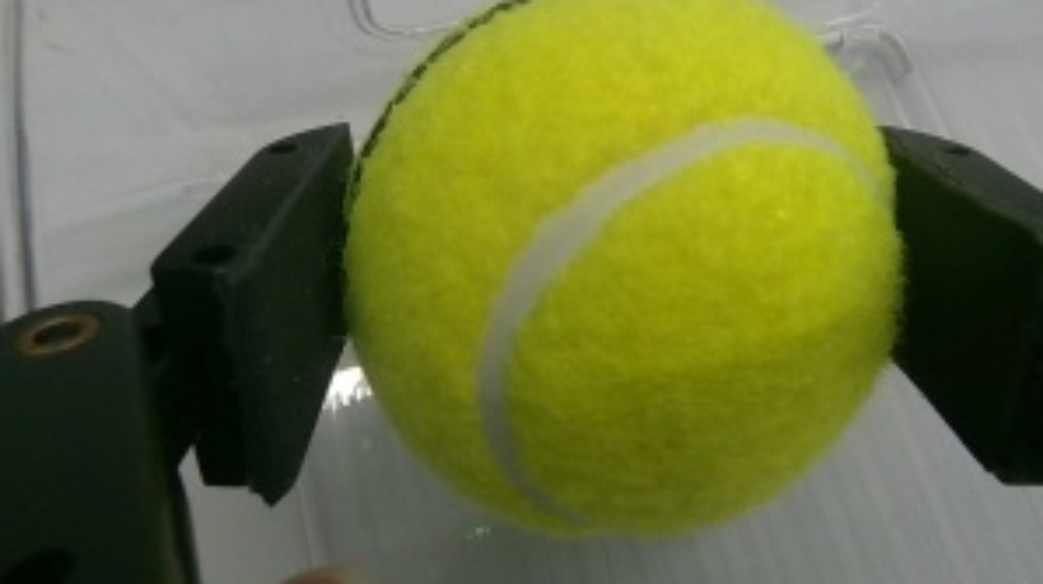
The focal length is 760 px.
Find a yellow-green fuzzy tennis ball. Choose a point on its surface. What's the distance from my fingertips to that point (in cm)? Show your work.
Where the fingertips would meet: at (593, 212), depth ≈ 10.8 cm
Yellow-green fuzzy tennis ball: at (624, 243), depth ≈ 7.4 cm
Ahead = object depth - fingertip depth = 7.4 - 10.8 = -3.4 cm
Right of the fingertips ≈ 0.2 cm
Down from the fingertips ≈ 0.4 cm
Straight-line distance = √(ahead² + right² + down²) = √((-3.4)² + 0.2² + 0.4²) = 3.4 cm
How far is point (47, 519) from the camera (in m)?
0.054
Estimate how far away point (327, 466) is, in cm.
13.4
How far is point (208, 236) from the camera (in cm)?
7.9
